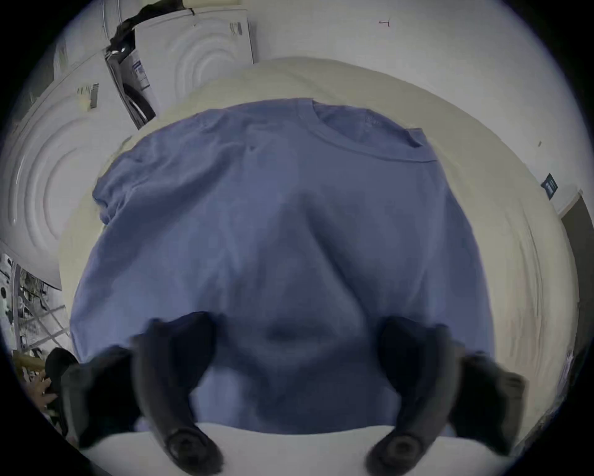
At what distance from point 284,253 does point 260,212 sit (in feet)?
0.15

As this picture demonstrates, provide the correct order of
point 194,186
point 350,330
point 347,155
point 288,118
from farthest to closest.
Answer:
point 288,118 > point 347,155 > point 194,186 > point 350,330

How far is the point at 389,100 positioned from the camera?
9.35 inches

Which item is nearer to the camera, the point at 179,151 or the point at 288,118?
the point at 179,151

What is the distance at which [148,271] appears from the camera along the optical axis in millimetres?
142

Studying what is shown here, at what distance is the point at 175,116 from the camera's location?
241mm

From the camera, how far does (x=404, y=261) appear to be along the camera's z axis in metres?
0.14

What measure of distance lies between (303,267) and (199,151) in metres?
0.16

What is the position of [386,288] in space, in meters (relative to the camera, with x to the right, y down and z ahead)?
(0.076, 0.042, 0.134)

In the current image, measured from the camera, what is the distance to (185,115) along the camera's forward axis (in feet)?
0.77

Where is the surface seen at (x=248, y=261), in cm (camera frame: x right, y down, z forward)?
(-4.2, 1.9, 14.4)

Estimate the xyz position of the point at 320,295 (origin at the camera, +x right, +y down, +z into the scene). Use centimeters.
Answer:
(1.8, 4.5, 13.3)

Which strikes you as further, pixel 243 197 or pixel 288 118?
pixel 288 118

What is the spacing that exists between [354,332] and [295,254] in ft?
0.27

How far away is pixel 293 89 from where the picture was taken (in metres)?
0.25

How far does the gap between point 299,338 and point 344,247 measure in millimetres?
85

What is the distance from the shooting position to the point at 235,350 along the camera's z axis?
0.401ft

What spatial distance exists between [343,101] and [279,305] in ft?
0.96

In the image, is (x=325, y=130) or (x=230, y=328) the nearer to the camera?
(x=230, y=328)

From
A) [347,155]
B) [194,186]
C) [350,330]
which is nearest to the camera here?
[350,330]

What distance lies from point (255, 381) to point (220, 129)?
26.2 cm

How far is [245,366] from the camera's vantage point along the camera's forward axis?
11.7 cm

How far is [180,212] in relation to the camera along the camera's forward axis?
152 millimetres
